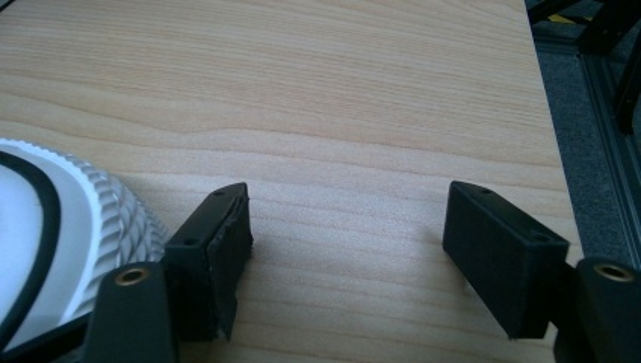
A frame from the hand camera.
The estimated depth of the spot at [298, 310] from the camera is 10.2cm.
The extra depth of the spot at [436, 114] over the spot at [210, 233] is 7.2cm.
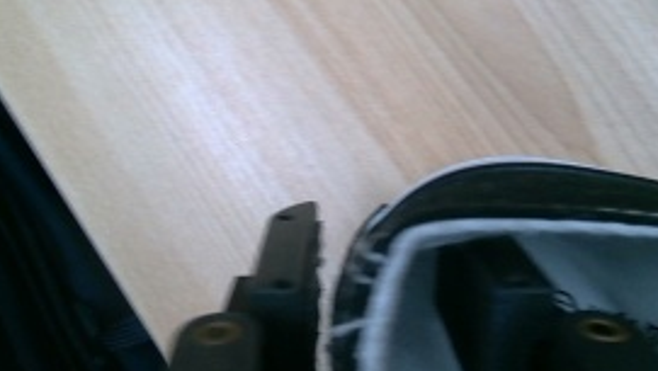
The estimated depth of the spot at [154, 13] from the camera is 15.4cm.
The extra depth of the spot at [498, 112] over the spot at [600, 280] is 2.9cm.
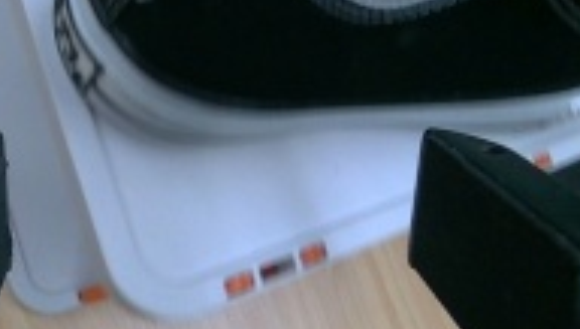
The estimated depth of the spot at [527, 249] from the camera is 8.2cm.
